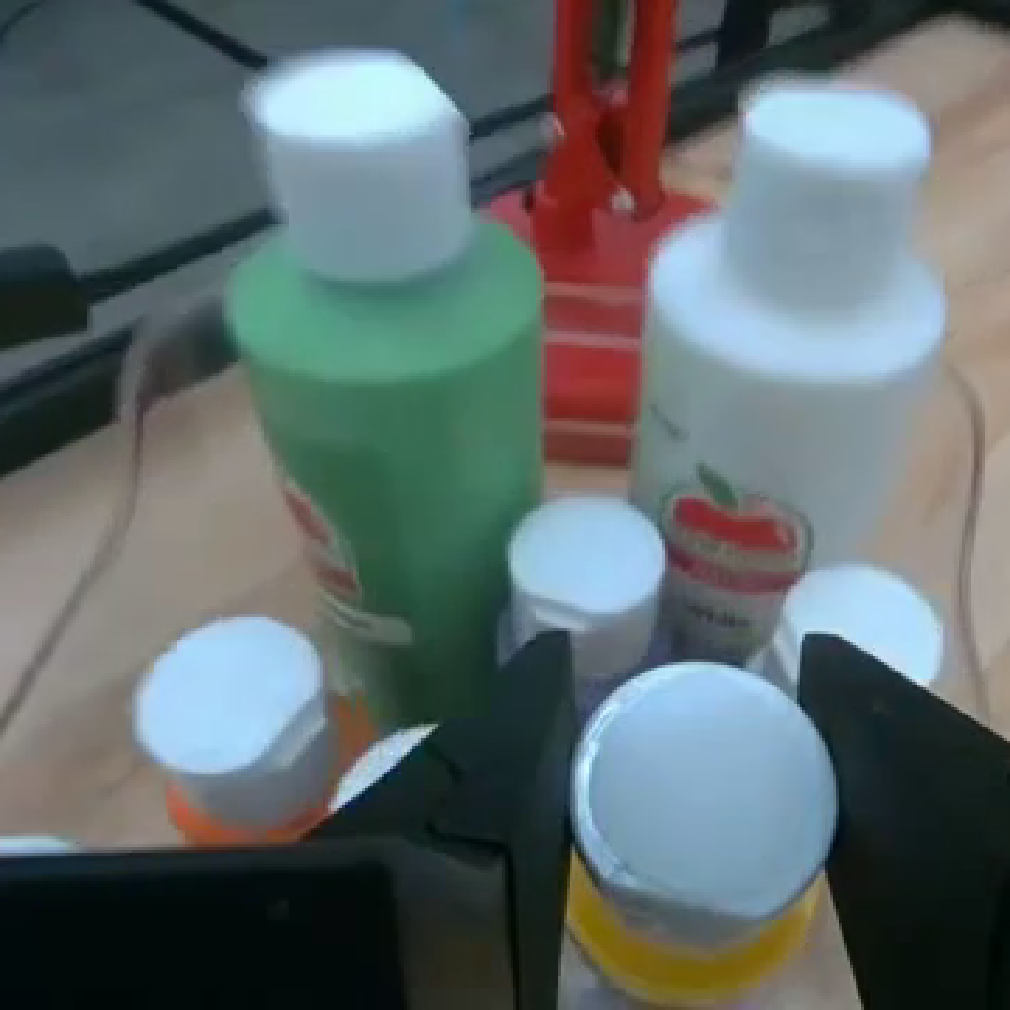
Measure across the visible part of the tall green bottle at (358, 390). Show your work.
Physical size ≈ 4.8 cm
Edges: (258, 422), (542, 332)
Size in the image = √((542 - 258)² + (422 - 332)²) = 298 px
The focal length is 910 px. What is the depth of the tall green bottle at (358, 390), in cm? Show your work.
Distance = focal length · physical size / size in the image = 910 · 4.8 / 298 = 14.7 cm
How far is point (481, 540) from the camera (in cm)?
16.5
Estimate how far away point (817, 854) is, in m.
0.089
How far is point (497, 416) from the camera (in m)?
0.148
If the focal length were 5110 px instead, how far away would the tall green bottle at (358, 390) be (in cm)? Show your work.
Distance = focal length · physical size / size in the image = 5110 · 4.8 / 298 = 82.3 cm
